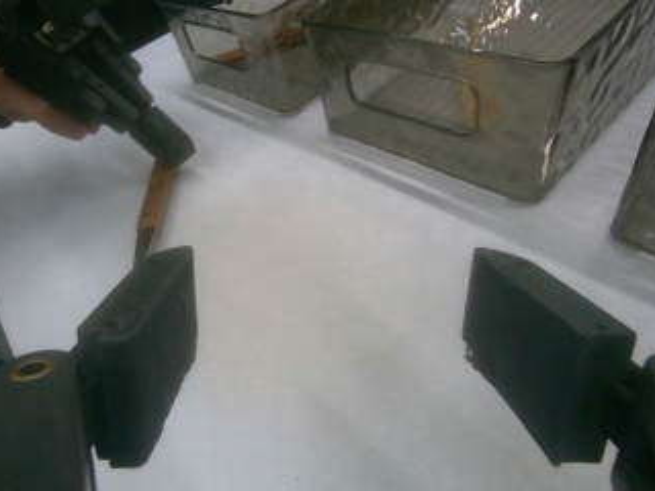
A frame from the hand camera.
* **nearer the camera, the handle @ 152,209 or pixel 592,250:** pixel 592,250
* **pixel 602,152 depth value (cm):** 25.3
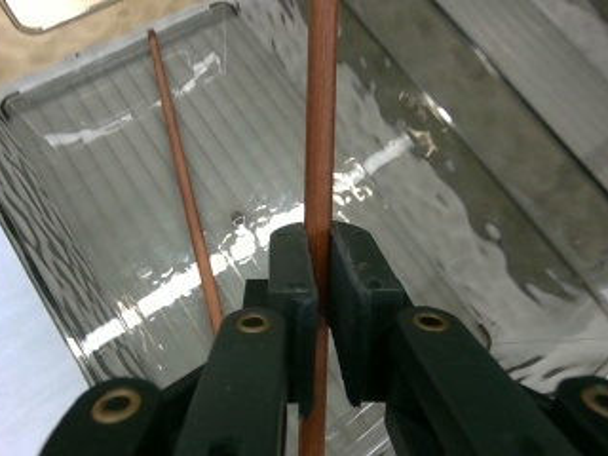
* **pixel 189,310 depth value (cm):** 19.7
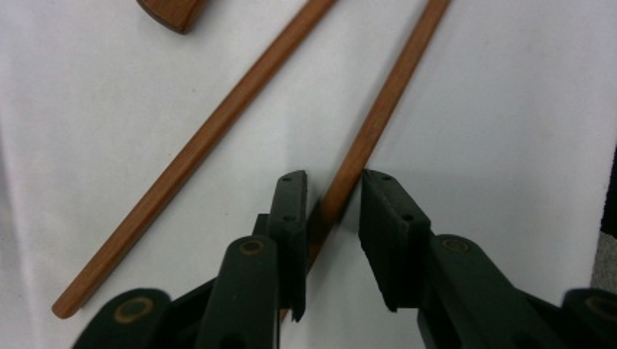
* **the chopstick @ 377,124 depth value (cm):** 10.5
